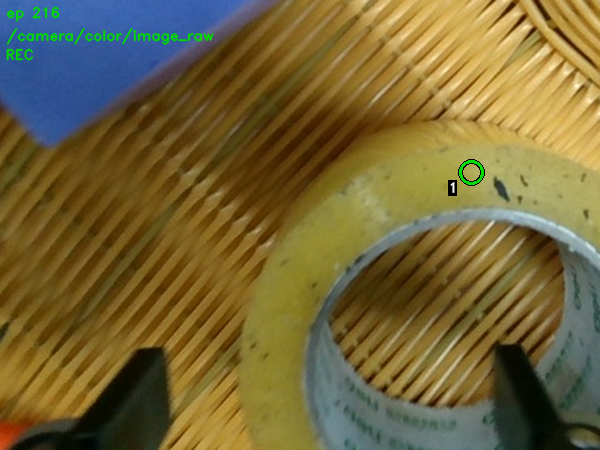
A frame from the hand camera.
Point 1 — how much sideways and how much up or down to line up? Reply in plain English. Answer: Translate 32 mm to the right and 56 mm up.
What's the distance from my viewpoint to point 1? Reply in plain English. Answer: 133 mm or so.
